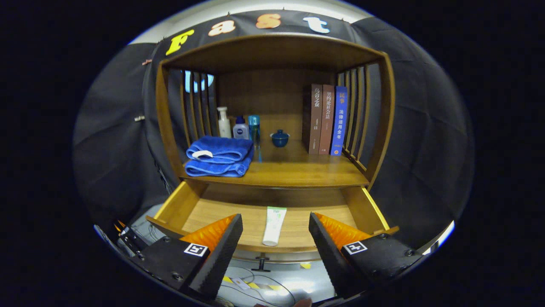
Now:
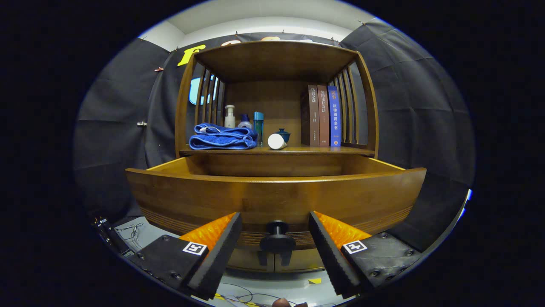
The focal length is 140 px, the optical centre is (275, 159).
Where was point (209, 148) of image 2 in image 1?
[205, 174]
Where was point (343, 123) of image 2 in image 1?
[348, 129]
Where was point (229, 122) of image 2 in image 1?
[223, 127]
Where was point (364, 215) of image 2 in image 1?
hidden
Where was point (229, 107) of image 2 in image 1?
[221, 110]
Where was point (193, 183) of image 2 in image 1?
hidden
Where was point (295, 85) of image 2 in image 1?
[298, 75]
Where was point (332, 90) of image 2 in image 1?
[341, 92]
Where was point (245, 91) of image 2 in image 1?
[239, 83]
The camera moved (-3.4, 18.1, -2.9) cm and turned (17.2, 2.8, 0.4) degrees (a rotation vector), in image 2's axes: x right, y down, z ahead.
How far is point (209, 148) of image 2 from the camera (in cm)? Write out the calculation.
In image 1: (205, 174)
Lens distortion: too large to triangulate
Depth by eye ≈ 33.3 cm
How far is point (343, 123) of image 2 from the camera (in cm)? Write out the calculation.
In image 1: (348, 129)
Lens distortion: too large to triangulate
Depth by eye ≈ 48.1 cm
